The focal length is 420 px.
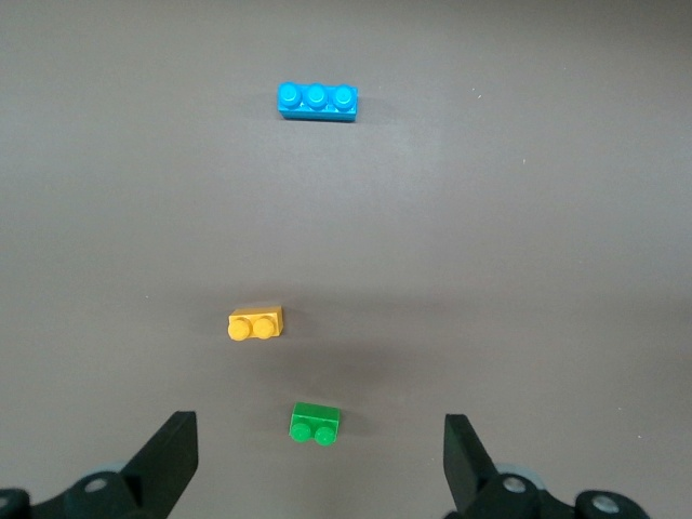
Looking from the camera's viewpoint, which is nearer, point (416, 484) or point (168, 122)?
point (168, 122)

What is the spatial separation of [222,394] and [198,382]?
3.7cm

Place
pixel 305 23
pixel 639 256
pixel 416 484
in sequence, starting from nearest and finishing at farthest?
pixel 305 23 → pixel 639 256 → pixel 416 484

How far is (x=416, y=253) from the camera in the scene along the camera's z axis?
1.843 feet

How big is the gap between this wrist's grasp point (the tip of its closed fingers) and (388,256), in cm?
40.9

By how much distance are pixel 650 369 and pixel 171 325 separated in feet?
2.211

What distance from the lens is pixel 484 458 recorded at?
0.117 meters

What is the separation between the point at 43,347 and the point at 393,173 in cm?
53.2

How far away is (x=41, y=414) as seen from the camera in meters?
0.584

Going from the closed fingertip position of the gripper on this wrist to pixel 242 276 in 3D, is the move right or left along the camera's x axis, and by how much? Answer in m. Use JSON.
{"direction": "left", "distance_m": 0.133}

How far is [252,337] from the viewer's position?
573 mm

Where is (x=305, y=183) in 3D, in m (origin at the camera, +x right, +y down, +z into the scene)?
(-0.057, -0.105, 0.547)

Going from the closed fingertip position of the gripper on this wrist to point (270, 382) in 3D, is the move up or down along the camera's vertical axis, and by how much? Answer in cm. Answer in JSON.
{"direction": "down", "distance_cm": 10.2}

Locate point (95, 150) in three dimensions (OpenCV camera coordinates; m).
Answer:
(-0.327, -0.146, 0.536)

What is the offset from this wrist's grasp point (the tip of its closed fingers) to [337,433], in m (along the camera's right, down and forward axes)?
(-0.006, 0.177, 0.429)

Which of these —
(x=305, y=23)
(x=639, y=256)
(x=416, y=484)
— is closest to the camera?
(x=305, y=23)

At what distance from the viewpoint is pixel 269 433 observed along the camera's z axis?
0.593 meters

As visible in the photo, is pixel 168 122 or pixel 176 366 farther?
pixel 176 366

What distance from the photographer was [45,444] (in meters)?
0.590

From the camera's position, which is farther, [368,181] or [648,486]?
[648,486]

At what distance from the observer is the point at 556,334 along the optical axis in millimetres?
580

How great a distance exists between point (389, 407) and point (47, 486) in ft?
1.659

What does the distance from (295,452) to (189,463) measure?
48.8 centimetres

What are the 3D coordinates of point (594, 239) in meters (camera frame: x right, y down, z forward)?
(0.331, -0.033, 0.563)

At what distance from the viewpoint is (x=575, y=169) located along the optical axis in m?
0.550

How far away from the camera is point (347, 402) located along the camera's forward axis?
0.589 m

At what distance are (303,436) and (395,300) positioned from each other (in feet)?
0.701
